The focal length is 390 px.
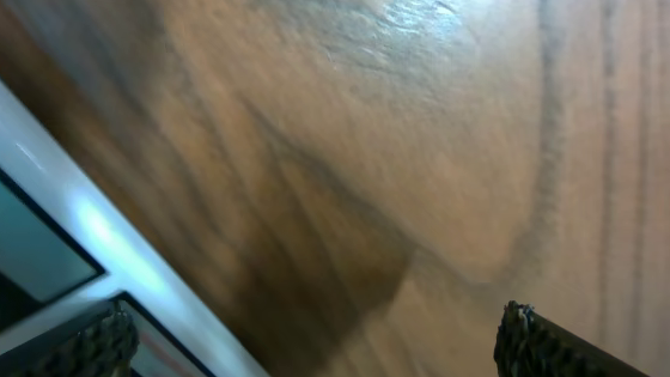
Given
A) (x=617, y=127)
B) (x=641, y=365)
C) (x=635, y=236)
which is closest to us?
(x=617, y=127)

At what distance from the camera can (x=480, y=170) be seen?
11.2cm

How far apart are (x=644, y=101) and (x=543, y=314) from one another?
0.080m

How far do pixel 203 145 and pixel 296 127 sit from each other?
23 mm

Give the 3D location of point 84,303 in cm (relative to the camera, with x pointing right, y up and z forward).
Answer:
(-6.0, -2.7, 8.9)

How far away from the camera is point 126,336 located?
0.094 metres

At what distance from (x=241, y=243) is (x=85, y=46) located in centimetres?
6.0

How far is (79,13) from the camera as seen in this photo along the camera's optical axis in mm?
76

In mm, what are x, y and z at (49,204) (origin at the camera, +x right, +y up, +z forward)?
(-60, -3, 78)

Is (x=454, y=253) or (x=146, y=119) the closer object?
(x=146, y=119)

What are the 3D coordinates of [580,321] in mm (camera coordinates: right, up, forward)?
(96, -52, 154)

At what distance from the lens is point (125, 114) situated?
87 mm

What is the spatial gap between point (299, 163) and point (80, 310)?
0.064 meters

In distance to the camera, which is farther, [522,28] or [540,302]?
[540,302]

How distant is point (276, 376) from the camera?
137mm

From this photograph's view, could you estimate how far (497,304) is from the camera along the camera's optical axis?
0.459 feet

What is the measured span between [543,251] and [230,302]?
0.104 meters

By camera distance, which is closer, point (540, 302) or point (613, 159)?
point (613, 159)

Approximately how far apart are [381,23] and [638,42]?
0.069 meters

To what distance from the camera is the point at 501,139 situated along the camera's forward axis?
0.109m

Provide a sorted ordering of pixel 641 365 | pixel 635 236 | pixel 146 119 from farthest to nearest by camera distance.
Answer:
pixel 641 365 > pixel 635 236 > pixel 146 119

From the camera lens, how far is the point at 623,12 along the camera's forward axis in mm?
98

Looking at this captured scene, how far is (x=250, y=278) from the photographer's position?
4.51 inches
